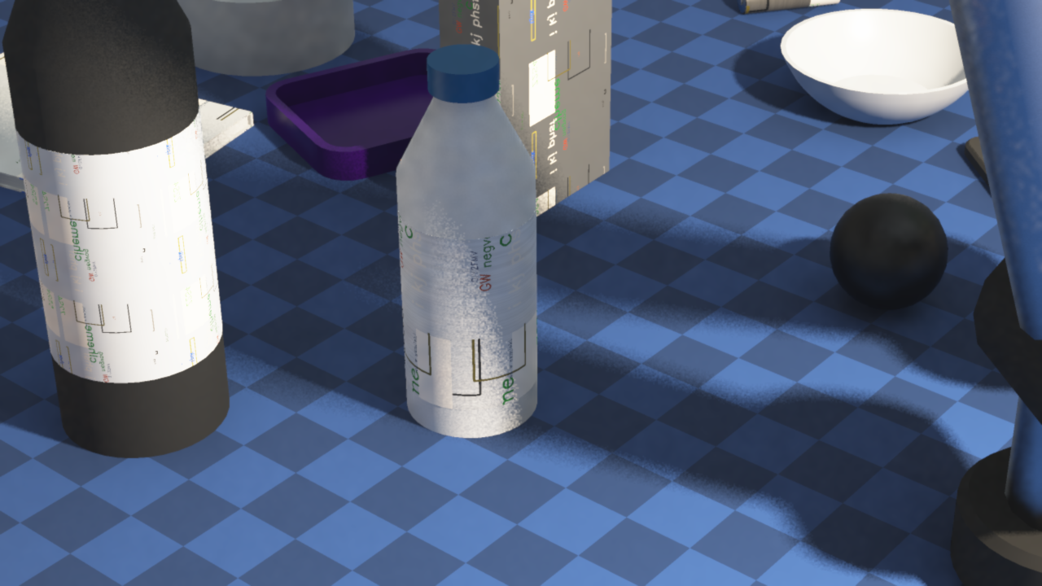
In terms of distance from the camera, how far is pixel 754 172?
1.10 metres

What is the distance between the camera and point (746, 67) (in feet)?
4.01

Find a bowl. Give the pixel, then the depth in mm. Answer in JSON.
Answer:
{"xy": [877, 63], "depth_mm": 1204}

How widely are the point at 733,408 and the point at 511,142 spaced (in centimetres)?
16.9

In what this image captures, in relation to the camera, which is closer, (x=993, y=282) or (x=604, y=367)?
(x=993, y=282)

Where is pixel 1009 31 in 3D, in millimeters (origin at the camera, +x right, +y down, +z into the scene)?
(159, -85, 650)

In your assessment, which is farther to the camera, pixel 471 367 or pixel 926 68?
pixel 926 68

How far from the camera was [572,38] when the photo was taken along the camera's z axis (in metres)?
1.04

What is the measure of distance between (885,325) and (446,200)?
10.03 inches

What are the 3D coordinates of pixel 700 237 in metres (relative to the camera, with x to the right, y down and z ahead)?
(0.094, -0.029, 1.043)

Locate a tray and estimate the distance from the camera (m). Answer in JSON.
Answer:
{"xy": [352, 114], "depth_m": 1.164}

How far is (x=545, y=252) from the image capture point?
103.1 cm

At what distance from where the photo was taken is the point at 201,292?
862 millimetres

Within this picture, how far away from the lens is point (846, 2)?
130.5cm

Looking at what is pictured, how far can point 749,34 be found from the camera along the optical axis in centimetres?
126.3

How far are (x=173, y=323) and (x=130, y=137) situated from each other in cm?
9.1

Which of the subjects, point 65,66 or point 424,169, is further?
point 424,169

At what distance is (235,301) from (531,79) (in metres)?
0.19

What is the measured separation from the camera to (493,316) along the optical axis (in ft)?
2.82
